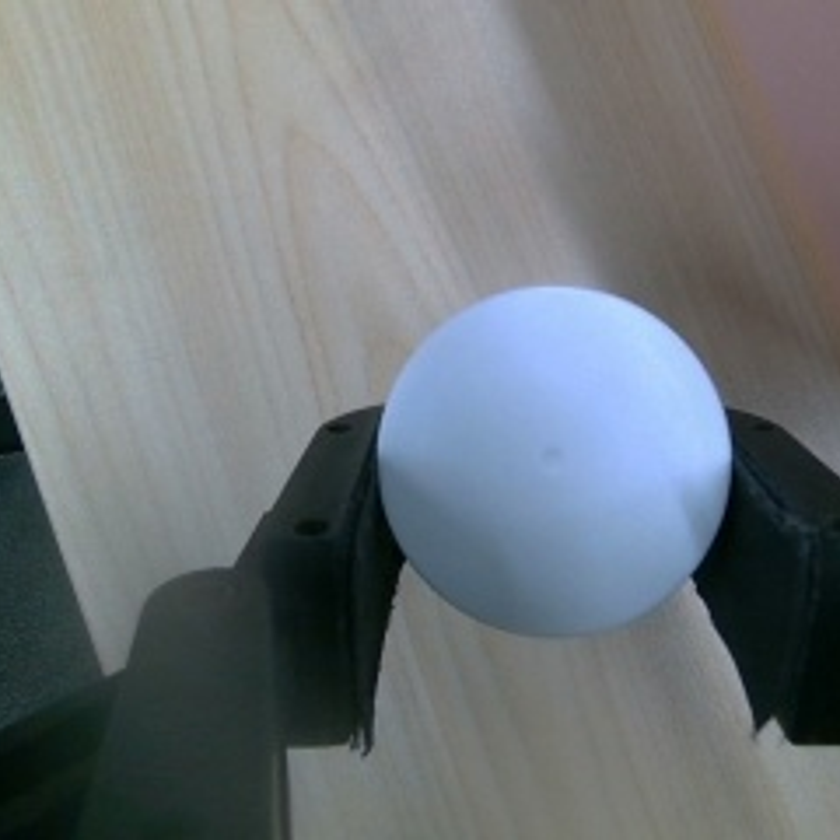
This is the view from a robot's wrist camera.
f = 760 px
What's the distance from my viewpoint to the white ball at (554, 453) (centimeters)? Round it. approximately 7 centimeters
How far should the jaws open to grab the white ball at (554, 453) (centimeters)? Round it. approximately 4 centimeters
